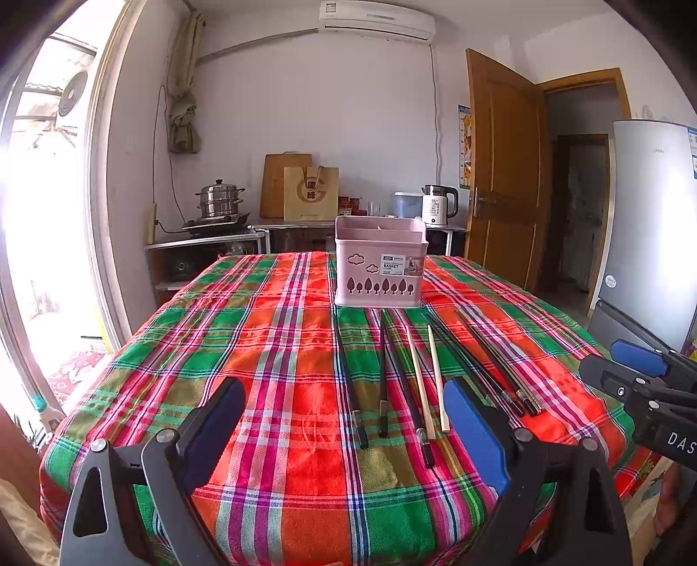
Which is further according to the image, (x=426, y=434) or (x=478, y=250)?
(x=478, y=250)

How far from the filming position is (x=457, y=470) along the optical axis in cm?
16.2

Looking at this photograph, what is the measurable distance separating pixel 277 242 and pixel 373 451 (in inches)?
62.10

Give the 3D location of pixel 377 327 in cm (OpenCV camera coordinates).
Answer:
(4.5, 3.2, 37.7)

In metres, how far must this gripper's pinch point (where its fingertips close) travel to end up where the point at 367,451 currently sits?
0.099

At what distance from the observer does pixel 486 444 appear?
6.9cm

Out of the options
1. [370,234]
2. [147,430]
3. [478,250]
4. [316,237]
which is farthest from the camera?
[316,237]

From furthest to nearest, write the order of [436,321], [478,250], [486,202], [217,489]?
[478,250] > [486,202] > [436,321] > [217,489]

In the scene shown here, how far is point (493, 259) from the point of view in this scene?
1.535 meters

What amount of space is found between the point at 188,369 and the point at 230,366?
5.4 cm

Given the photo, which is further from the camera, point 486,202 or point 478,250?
point 478,250

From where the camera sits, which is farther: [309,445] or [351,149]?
[351,149]

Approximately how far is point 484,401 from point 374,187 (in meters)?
1.708

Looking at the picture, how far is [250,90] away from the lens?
1.309m

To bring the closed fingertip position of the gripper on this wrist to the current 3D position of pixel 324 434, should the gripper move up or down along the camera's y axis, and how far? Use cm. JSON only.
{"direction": "down", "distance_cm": 7.2}

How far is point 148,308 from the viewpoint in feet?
4.126

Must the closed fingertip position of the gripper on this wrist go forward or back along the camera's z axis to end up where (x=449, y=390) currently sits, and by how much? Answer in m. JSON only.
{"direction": "back", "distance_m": 0.023}

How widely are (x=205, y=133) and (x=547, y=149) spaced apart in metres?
2.457

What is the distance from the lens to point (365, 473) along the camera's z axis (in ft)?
0.545

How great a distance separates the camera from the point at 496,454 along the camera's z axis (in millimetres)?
61

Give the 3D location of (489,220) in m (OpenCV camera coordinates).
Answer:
(0.882, -0.516, 1.414)

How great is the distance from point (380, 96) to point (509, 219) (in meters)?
1.218

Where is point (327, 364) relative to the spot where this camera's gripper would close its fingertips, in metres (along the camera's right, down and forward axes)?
(-0.019, 0.032, 0.163)

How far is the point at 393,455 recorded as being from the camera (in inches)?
7.18

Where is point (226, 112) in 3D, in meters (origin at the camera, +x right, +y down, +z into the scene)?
(-0.811, -1.313, 1.350)

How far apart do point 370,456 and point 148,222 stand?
5.308 feet

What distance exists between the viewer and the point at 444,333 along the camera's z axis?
360 mm
